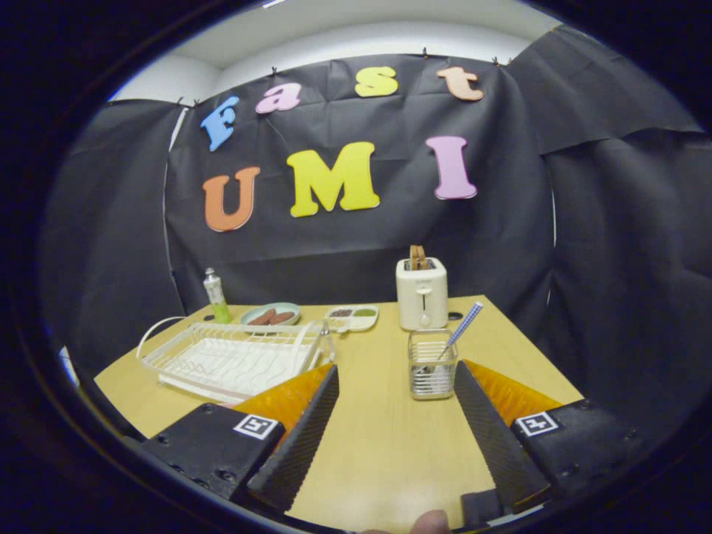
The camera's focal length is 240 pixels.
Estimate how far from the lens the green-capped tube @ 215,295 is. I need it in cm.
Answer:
68.9cm
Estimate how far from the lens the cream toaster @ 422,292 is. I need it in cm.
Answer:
52.9cm
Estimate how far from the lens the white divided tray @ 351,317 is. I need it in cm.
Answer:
68.7cm
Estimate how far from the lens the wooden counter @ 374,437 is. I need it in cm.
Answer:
23.0cm
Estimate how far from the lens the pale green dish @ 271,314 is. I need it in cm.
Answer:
75.1cm
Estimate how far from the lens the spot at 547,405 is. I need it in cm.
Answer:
6.2cm
